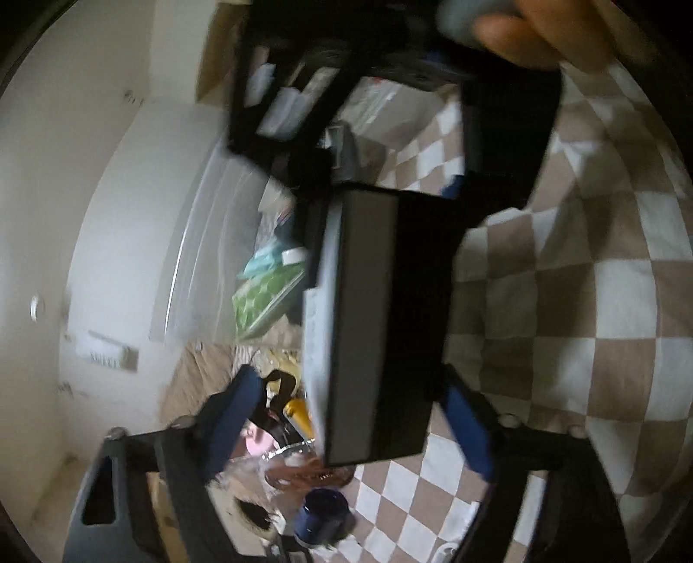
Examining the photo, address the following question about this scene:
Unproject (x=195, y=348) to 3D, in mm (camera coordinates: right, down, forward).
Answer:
(-619, 216, 970)

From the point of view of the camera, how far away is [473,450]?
0.229ft

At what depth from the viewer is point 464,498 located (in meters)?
0.145

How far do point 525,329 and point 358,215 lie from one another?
13.7 centimetres

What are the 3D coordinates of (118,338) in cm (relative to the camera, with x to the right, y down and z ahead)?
(-109.0, 20.5, 92.7)

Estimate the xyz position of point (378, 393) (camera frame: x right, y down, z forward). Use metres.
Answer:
(0.014, 0.041, 0.106)

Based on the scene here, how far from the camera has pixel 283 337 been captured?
323 mm

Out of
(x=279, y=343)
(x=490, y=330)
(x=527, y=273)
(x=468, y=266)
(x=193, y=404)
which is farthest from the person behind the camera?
(x=193, y=404)

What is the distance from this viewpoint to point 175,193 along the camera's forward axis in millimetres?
1102

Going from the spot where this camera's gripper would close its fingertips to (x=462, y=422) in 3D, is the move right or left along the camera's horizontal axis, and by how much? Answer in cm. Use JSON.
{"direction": "right", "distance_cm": 4.3}

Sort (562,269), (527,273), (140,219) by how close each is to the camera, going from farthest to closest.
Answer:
(140,219)
(527,273)
(562,269)

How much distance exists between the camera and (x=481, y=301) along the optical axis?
0.595ft

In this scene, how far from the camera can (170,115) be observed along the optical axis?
1.034 meters

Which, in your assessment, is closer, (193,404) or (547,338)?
(547,338)

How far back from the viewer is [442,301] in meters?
0.109

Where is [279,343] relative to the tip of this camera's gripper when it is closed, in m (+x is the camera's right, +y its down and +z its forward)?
(-0.080, 0.024, 0.193)

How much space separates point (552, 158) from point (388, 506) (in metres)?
0.343

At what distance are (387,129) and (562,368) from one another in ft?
0.955

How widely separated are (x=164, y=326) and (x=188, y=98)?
1.340m

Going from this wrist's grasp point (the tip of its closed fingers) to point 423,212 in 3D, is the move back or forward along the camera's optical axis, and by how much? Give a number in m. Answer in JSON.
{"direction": "back", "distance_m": 0.032}

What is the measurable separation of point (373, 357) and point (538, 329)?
11.7 centimetres

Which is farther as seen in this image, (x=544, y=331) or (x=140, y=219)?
(x=140, y=219)

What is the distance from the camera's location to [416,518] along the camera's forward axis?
0.574 ft

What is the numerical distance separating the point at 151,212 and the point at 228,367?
2.893 ft

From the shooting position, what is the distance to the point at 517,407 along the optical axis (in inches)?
5.35

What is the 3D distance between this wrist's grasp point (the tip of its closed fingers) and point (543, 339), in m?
0.126

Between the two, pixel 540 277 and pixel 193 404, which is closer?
pixel 540 277
